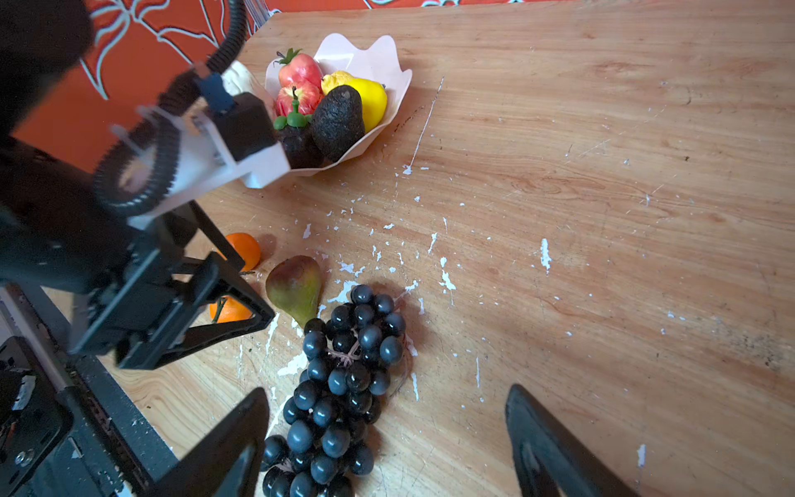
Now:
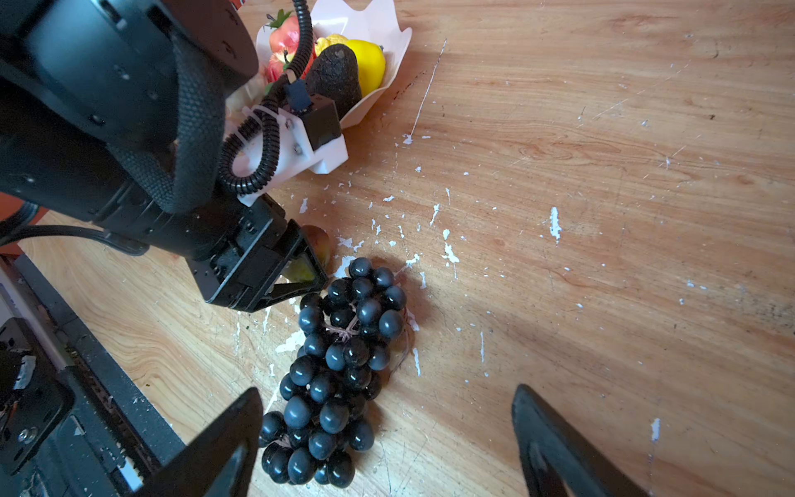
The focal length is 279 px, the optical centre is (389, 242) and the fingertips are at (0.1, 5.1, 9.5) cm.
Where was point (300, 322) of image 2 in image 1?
[304, 346]
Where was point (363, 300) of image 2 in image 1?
[365, 326]
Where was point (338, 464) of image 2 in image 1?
[338, 489]
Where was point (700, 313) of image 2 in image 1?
[680, 343]
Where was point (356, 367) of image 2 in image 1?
[357, 392]
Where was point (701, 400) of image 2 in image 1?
[683, 427]
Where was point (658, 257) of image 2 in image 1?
[641, 289]
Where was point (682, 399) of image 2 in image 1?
[666, 426]
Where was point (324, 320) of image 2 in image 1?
[327, 345]
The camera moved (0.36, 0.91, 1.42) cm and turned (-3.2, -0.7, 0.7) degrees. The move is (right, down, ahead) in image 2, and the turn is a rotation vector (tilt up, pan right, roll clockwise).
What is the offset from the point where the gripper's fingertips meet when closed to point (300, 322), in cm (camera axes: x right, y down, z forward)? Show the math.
In image 1: (304, 346)
Lens distortion: small
With the camera's turn undone = (304, 346) rotated by (3.2, 0.7, -0.7) degrees = (310, 329)
Parallax in x = 310 - 300 = 10 px
Pixels from centre = 310 - 389 = -79 px
Depth = (focal length · move right - pixels from centre · move ahead) / parallax = (279 · 0.36 - (-79) · 1.42) / 10 = (100.44 - (-112.18)) / 10 = 212.62 / 10 = 21.3 cm
Right of the camera ≈ -6.7 cm
Down from the camera ≈ 5.6 cm
Offset = (right, down, depth) - fingertips = (-6.7, 5.6, 21.3) - (0.1, 5.1, 9.5) = (-6.8, 0.5, 11.8) cm
Is that point where the fingertips would close? no
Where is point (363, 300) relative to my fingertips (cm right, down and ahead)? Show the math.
In image 1: (365, 326)
Lens distortion: small, but non-square pixels can throw off triangulation
Depth by eye ≈ 20.2 cm
Right of the camera ≈ -1.8 cm
Down from the camera ≈ 3.9 cm
Offset = (right, down, depth) - fingertips = (-1.8, 3.9, 20.2) - (0.1, 5.1, 9.5) = (-1.9, -1.2, 10.7) cm
Is that point where the fingertips would close? no
